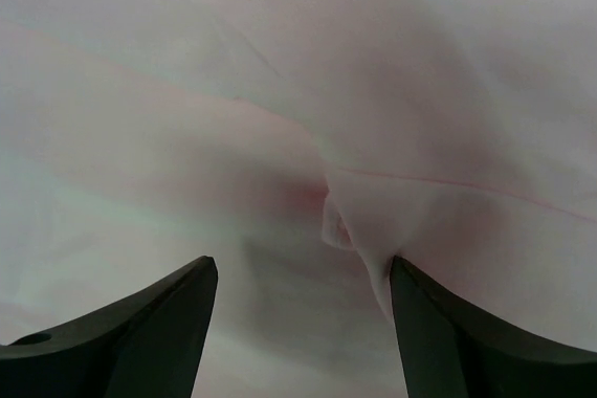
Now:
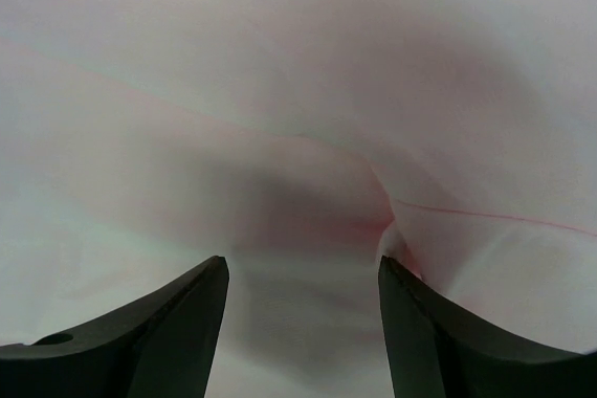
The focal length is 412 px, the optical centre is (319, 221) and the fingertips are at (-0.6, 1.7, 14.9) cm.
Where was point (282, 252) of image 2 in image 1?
[234, 217]
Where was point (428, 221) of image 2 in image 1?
[362, 185]
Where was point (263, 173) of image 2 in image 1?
[211, 137]
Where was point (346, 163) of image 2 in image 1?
[281, 127]
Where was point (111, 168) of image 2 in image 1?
[84, 135]
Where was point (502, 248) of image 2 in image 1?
[431, 211]
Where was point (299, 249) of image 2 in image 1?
[248, 214]
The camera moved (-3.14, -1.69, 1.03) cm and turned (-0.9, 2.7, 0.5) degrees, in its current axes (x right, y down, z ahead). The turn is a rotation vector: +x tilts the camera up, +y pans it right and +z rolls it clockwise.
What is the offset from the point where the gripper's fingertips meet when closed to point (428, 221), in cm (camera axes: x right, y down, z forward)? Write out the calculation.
Same point in image 1: (362, 185)
Lens distortion: small
With the camera's turn undone = (362, 185) rotated by (0.9, -2.7, -0.5) degrees = (342, 178)
Parallax in x = 342 - 428 = -86 px
Pixels from centre = 342 - 319 = 23 px
Depth = (focal length · move right - pixels from centre · move ahead) / parallax = (412 · (-3.14) - 23 · 1.03) / (-86) = (-1293.68 - 23.69) / (-86) = -1317.37 / (-86) = 15.3 cm
Right of the camera = (x - centre x) · depth / focal length = (428 - 319) · 15.3 / 412 = 4.0 cm
Down from the camera = (y - centre y) · depth / focal length = (221 - 221) · 15.3 / 412 = 0.0 cm
Offset = (right, down, depth) - fingertips = (4.0, 0.0, 15.3) - (-0.6, 1.7, 14.9) = (4.6, -1.7, 0.4) cm
Between the fingers? maybe
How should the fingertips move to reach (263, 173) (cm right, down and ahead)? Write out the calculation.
Same point in image 1: (211, 137)
Lens distortion: small
With the camera's turn undone = (211, 137) rotated by (0.9, -2.7, -0.5) degrees = (189, 130)
Parallax in x = 189 - 263 = -74 px
Pixels from centre = 189 - 319 = -130 px
Depth = (focal length · move right - pixels from centre · move ahead) / parallax = (412 · (-3.14) - (-130) · 1.03) / (-74) = (-1293.68 - (-133.9)) / (-74) = -1159.78 / (-74) = 15.7 cm
Right of the camera = (x - centre x) · depth / focal length = (263 - 319) · 15.7 / 412 = -2.1 cm
Down from the camera = (y - centre y) · depth / focal length = (173 - 221) · 15.7 / 412 = -1.8 cm
Offset = (right, down, depth) - fingertips = (-2.1, -1.8, 15.7) - (-0.6, 1.7, 14.9) = (-1.5, -3.5, 0.8) cm
Between the fingers? no
